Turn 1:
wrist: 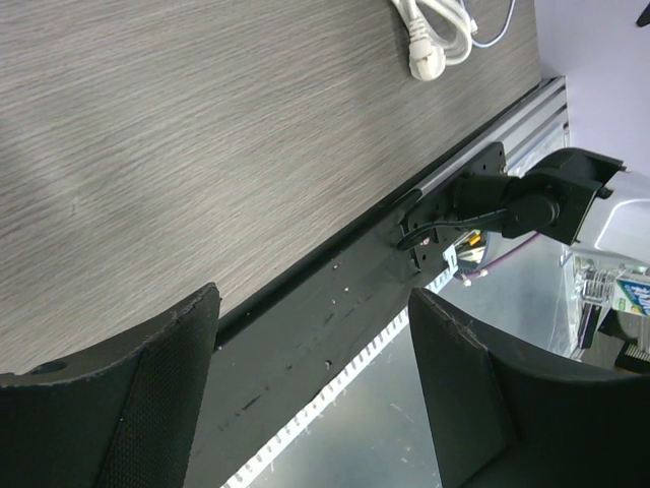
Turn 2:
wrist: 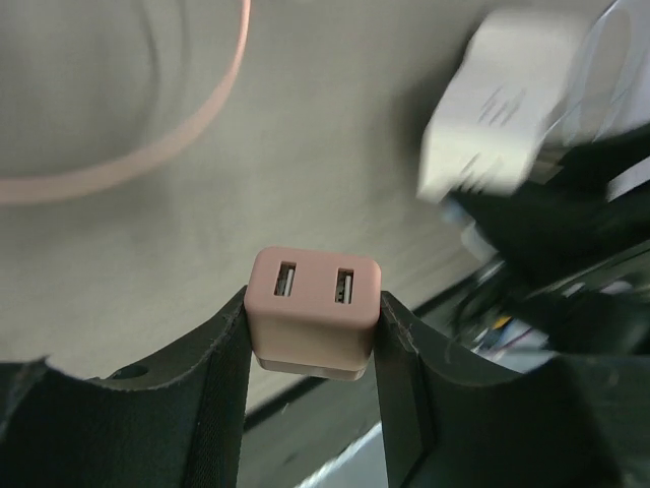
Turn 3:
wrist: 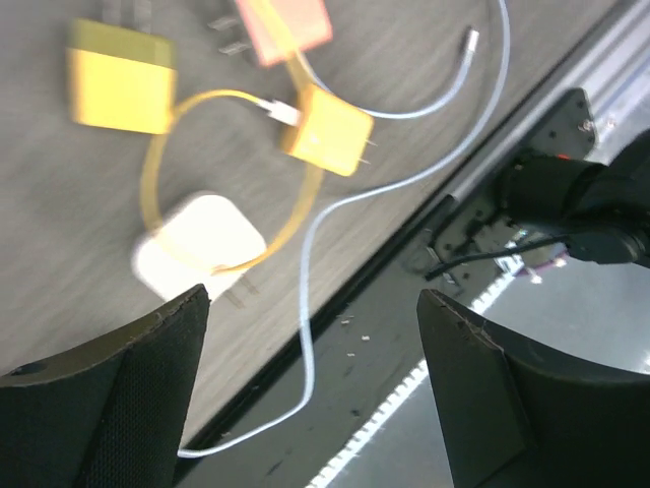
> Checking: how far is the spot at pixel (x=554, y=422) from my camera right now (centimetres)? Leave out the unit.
6.5
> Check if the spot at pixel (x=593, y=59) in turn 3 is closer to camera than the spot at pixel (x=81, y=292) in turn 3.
no
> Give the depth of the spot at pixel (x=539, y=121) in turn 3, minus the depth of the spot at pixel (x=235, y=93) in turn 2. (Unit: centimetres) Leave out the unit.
15.9
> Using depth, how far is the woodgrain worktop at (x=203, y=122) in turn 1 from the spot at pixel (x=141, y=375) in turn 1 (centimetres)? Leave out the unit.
22.1
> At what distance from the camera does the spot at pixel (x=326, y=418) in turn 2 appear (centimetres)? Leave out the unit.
34.4
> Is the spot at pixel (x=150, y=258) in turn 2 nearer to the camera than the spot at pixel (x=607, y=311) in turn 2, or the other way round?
spot at pixel (x=150, y=258) in turn 2
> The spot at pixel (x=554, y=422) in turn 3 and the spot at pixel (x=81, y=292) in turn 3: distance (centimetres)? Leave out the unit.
23.8
